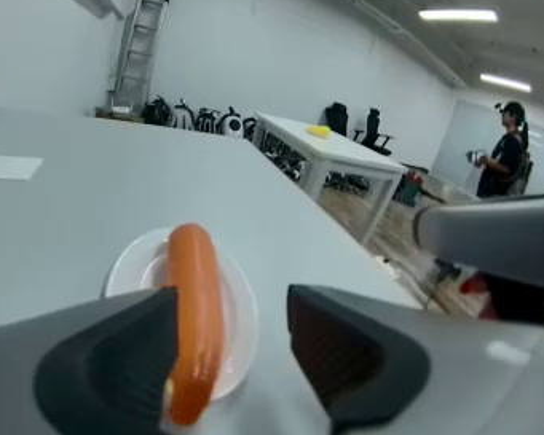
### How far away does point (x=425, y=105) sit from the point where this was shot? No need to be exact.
506 cm

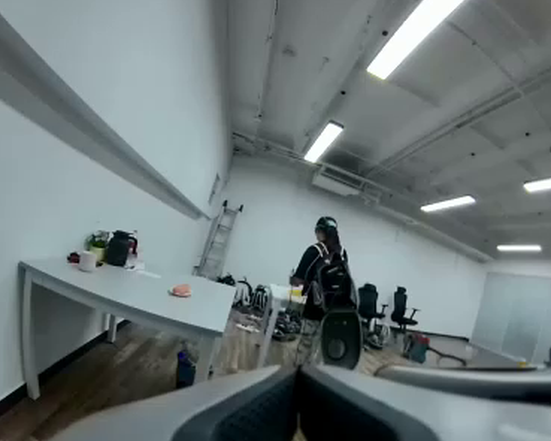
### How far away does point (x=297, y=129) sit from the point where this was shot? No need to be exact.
364 cm

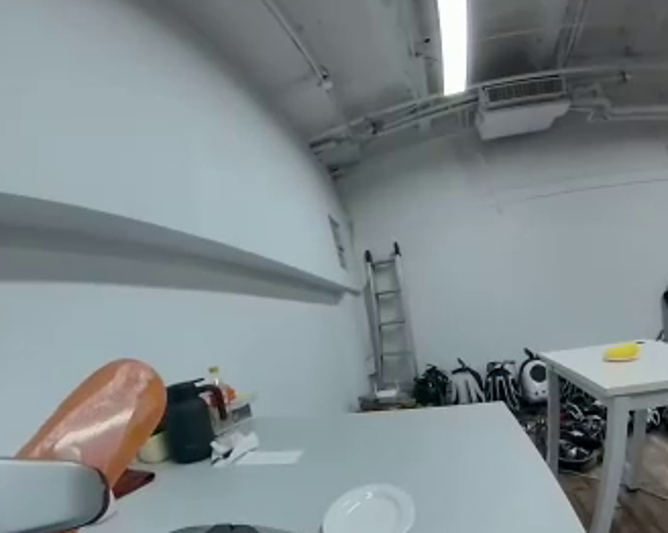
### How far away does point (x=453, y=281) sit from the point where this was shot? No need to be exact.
341 cm

